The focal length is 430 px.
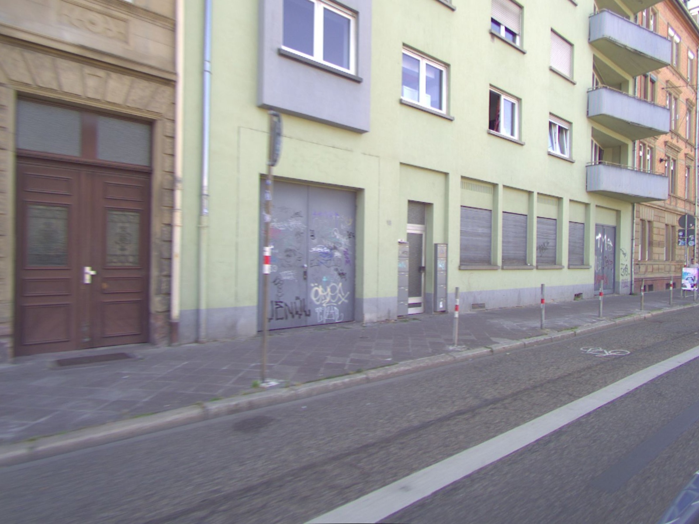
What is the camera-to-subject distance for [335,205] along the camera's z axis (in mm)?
9139

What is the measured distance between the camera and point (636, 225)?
1917 centimetres

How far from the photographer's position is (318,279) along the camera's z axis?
351 inches

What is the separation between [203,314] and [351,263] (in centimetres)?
346

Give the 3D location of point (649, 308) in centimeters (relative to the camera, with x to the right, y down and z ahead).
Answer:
(891, 135, 1265)

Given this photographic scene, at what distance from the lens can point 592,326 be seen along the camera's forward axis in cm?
968

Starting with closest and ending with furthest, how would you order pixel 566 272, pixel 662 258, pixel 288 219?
pixel 288 219 < pixel 566 272 < pixel 662 258

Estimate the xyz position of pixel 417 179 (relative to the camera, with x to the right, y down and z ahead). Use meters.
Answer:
(1.65, -1.92, 10.41)

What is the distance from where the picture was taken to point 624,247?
1834 cm

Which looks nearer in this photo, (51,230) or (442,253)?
(51,230)

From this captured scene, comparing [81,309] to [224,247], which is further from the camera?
[224,247]

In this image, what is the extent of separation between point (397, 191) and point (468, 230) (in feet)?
10.2

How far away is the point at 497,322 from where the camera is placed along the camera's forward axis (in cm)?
963

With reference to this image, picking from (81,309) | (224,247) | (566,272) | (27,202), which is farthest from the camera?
(566,272)

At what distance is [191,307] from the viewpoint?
278 inches

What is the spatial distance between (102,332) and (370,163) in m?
5.81

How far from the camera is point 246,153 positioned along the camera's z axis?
298 inches

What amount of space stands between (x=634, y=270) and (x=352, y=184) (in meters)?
16.2

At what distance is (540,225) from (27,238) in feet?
44.7

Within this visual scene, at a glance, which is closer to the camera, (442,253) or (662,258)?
(442,253)

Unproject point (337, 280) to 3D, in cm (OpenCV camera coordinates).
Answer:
(-26, 39, 921)

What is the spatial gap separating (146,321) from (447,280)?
278 inches

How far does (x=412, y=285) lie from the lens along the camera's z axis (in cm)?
1076
